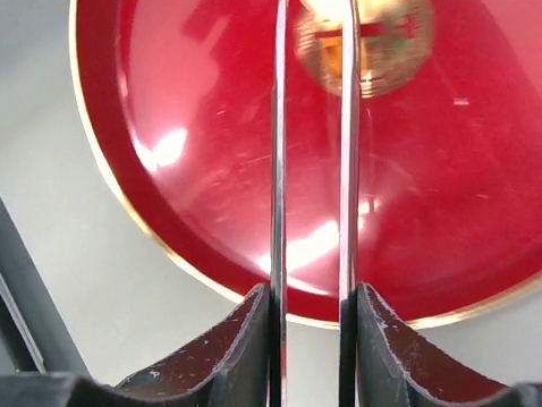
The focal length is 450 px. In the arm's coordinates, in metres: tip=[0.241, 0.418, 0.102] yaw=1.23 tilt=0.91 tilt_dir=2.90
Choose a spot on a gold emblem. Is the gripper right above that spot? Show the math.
Gold emblem: pixel (395, 8)
Going straight down, the gripper lands at: (335, 278)
Error right in the picture ≈ 0.030 m
Error up in the picture ≈ 0.139 m
Picture right, in the arm's axes = (cos(yaw), sin(yaw)) = (cos(1.23), sin(1.23)) = (0.334, 0.942)
Picture up, in the arm's axes = (-sin(yaw), cos(yaw)) = (-0.942, 0.334)
Move = error right · picture right + error up · picture up = 0.030 · (0.334, 0.942) + 0.139 · (-0.942, 0.334) = (-0.121, 0.075) m
Target = tip + move = (0.241, 0.418) + (-0.121, 0.075) = (0.120, 0.493) m
Length of the move = √((-0.121)² + 0.075²) = 0.142 m
Lined up (within 0.02 m)? 0.142 ≥ 0.02, so no
